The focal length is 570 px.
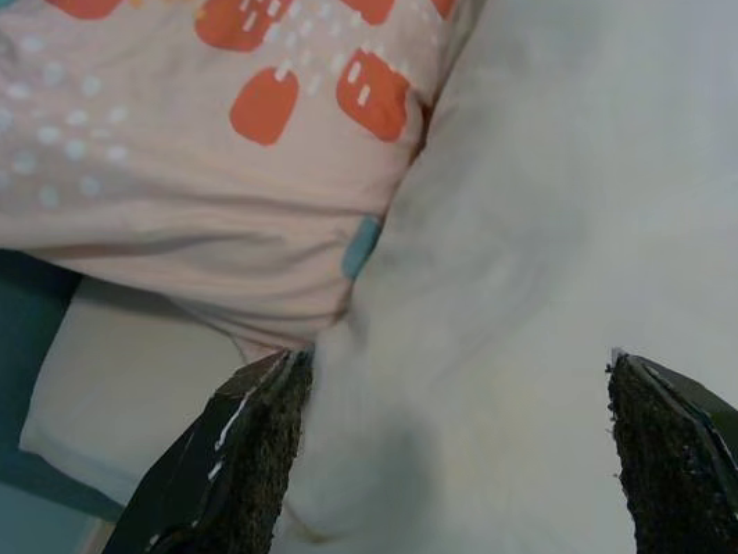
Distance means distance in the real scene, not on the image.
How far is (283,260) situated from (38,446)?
0.274m

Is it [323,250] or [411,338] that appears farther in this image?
[323,250]

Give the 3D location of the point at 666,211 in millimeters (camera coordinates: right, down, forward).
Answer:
(131, -28, 245)

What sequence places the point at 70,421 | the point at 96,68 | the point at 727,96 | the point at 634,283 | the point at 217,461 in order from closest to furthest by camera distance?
the point at 217,461 → the point at 634,283 → the point at 727,96 → the point at 96,68 → the point at 70,421

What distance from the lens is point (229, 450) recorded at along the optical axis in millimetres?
78

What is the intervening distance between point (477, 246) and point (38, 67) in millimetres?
310

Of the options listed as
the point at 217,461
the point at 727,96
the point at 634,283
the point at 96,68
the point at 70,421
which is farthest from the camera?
the point at 70,421

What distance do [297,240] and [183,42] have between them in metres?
0.163

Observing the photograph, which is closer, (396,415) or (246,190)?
(396,415)

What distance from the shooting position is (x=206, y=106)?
0.386 meters

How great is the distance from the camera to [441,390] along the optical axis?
24.6cm

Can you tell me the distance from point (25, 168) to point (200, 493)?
36.1 centimetres

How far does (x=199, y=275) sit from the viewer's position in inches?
15.78

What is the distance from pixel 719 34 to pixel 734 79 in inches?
1.56

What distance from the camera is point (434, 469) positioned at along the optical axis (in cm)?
23.6

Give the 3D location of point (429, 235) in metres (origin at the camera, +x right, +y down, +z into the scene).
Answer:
(0.032, -0.022, 0.301)

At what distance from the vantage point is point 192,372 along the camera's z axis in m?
0.454

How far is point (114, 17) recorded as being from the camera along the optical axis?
1.291 feet

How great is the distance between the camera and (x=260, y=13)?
414 millimetres

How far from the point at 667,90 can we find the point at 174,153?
0.972 feet

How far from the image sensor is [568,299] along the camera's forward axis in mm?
237

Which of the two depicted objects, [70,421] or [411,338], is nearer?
[411,338]

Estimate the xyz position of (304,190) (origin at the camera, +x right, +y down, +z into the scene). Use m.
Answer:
(-0.045, -0.059, 0.391)
